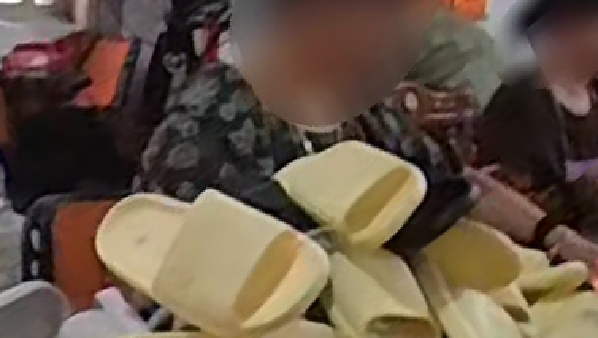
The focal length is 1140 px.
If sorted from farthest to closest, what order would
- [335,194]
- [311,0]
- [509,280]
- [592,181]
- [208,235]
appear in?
[592,181] → [311,0] → [509,280] → [335,194] → [208,235]

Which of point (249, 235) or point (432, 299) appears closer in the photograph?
point (249, 235)

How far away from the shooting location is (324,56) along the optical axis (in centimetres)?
188.0

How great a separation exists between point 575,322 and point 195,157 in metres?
0.67

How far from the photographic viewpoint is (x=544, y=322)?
1254 millimetres

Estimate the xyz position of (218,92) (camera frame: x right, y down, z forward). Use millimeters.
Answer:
(-121, -114, 1707)

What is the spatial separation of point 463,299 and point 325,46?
32.40 inches

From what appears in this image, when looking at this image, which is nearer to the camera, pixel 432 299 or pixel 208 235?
pixel 208 235

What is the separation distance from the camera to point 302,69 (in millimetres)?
1876

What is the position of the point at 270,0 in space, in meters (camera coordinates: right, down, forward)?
(-0.044, -0.260, 1.756)

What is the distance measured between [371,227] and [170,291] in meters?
0.21

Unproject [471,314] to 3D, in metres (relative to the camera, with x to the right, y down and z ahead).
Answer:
(0.168, 0.142, 1.102)

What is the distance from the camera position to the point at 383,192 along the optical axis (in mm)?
1077

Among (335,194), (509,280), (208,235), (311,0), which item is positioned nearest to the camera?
(208,235)

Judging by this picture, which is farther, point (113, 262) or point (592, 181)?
point (592, 181)

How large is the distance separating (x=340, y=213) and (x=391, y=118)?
1000 millimetres

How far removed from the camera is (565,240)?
2087mm

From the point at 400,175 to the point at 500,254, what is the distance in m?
0.24

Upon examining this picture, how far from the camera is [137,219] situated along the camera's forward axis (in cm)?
110.3

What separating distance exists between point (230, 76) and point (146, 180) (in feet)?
0.69

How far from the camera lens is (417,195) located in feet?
3.51

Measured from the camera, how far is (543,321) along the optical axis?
1.26 metres

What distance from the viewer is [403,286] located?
111.9 cm
